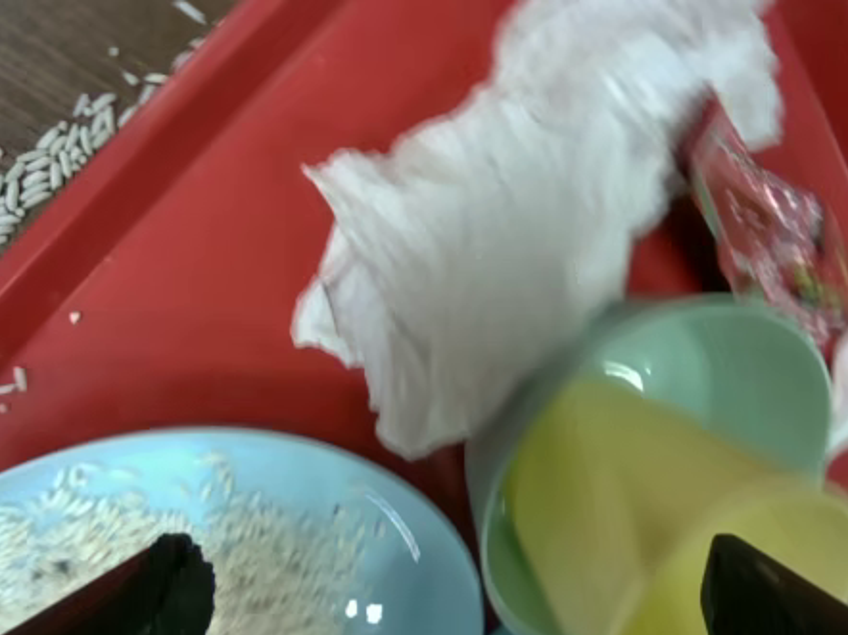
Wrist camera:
Are you pointing at the green bowl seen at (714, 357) closely enough that the miss is under 4 centimetres? Yes or no?
No
Estimate the gripper-frame move that brings the fingertips to the blue plate seen at (407, 612). In centimetres, please.
1.7 left / 10.7 down / 8.3 forward
Should the arm shift up or down, in the image from its camera, to be aimed at the red wrapper?
up
gripper to the red wrapper: go left or go right?
right
distance from fingertips to the yellow cup? In centimetres, please. Leave out the unit.
6.1
How much reach is still needed along the approach axis to get level with the green bowl? In centimetres, please. Leave out the unit.
11.7
Quick check: fingertips to the red wrapper, along the approach axis, how far? In centimetres, please. Leave out the unit.
12.2
